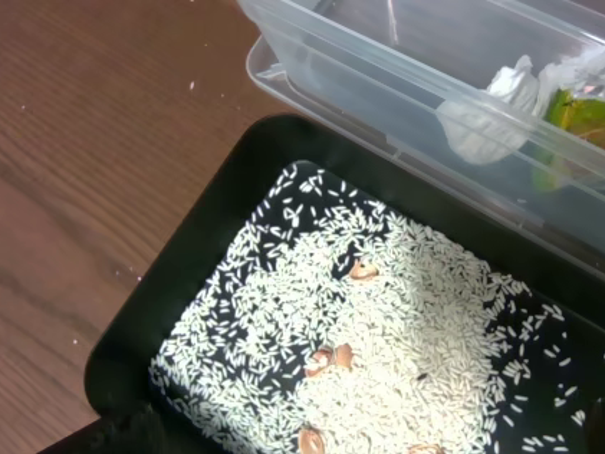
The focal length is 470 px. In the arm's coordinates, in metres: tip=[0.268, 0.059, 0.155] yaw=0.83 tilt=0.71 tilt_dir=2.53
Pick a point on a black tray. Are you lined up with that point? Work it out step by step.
Black tray: pixel (285, 141)
Spot straight below the gripper: (401, 396)
Offset right in the picture ~ -0.065 m
Offset up in the picture ~ 0.142 m
Picture right, in the arm's axes = (cos(yaw), sin(yaw)) = (cos(0.83), sin(0.83)) = (0.675, 0.738)
Picture up, in the arm's axes = (-sin(yaw), cos(yaw)) = (-0.738, 0.675)
Move = offset right * picture right + offset up * picture up = -0.065 * (0.675, 0.738) + 0.142 * (-0.738, 0.675) = (-0.149, 0.048) m
Goal = tip + move = (0.268, 0.059) + (-0.149, 0.048) = (0.119, 0.107) m
Distance to move = sqrt((-0.149)**2 + 0.048**2) = 0.157 m
Lined up (within 0.02 m)? 0.157 >= 0.02, so no
